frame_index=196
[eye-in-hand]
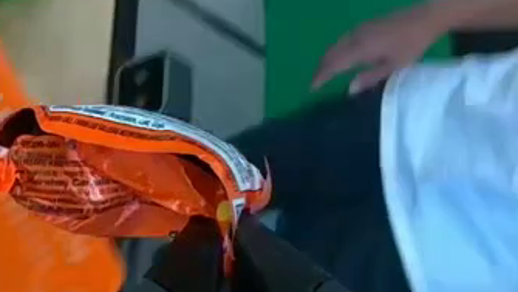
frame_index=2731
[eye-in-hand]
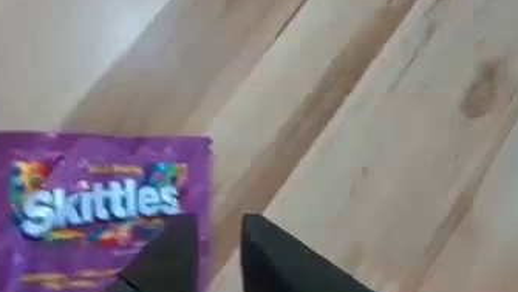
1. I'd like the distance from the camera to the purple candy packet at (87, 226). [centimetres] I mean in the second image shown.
17.1 centimeters
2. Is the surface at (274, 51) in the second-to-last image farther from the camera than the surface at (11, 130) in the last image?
Yep
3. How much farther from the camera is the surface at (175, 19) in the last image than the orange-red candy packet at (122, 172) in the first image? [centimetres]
8.9 centimeters
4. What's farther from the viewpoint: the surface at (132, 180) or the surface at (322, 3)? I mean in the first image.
The surface at (322, 3)
